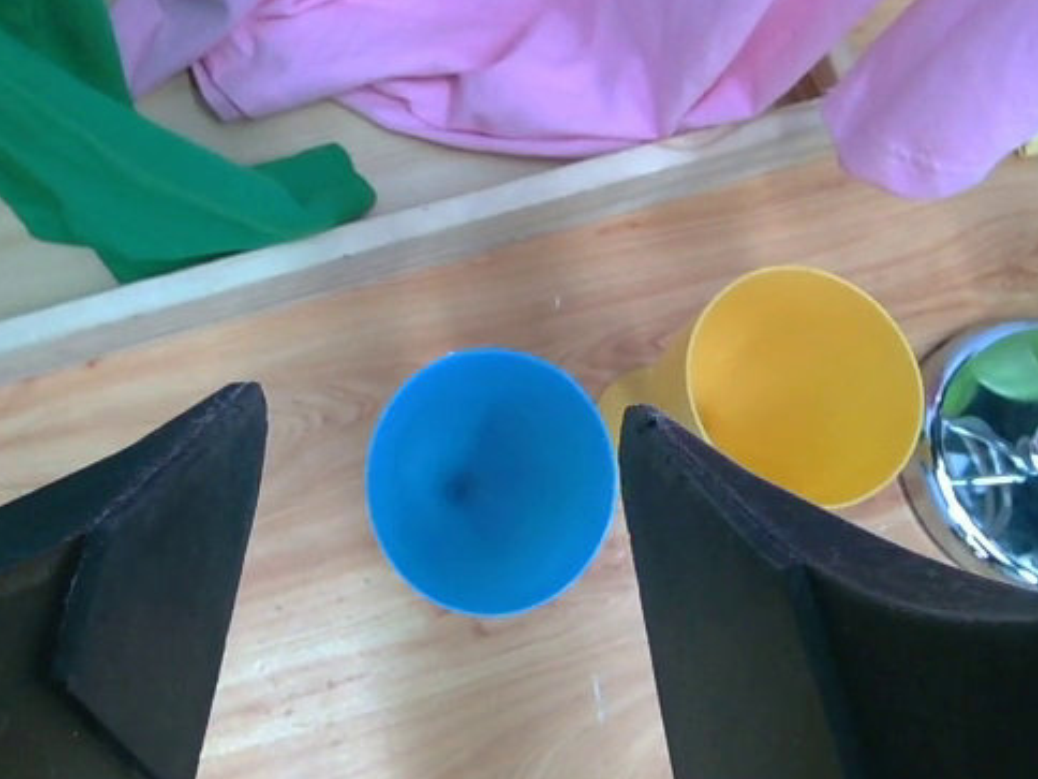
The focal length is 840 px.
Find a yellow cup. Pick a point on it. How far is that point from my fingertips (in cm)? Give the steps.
Where the fingertips would meet: at (438, 412), depth ≈ 14.9 cm
Yellow cup: at (794, 374), depth ≈ 34.5 cm
Forward = object depth − fingertip depth = 34.5 − 14.9 = 19.6 cm
Right of the fingertips ≈ 14.6 cm
Down from the fingertips ≈ 0.9 cm
Distance = √(forward² + right² + down²) = √(19.6² + 14.6² + 0.9²) = 24.5 cm
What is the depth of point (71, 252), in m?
0.45
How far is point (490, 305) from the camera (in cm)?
45.7
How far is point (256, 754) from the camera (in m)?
0.40
